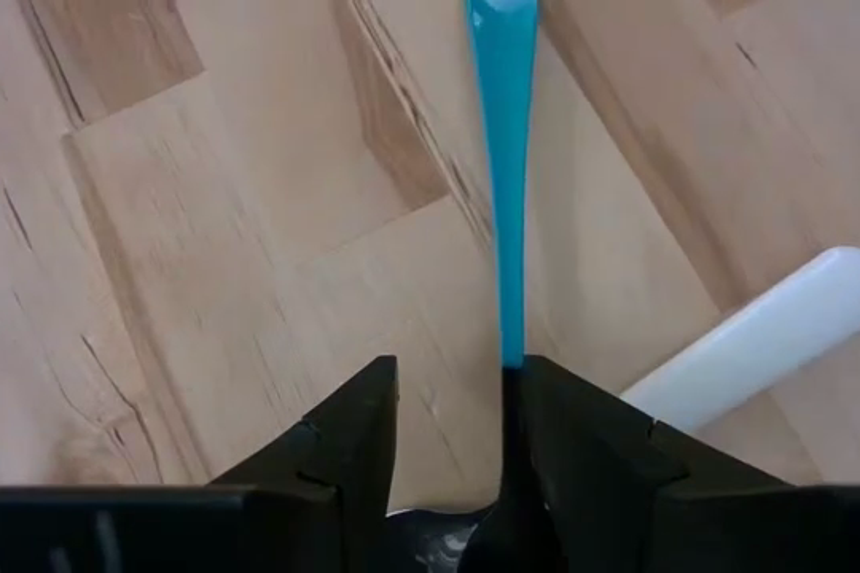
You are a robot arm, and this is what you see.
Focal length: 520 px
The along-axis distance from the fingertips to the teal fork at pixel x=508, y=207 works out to 18mm.
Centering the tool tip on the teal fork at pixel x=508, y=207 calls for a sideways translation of 10mm right.
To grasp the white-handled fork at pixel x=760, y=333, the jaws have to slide right.
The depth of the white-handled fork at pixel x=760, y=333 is 107mm.
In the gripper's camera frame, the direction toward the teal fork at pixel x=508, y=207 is up.
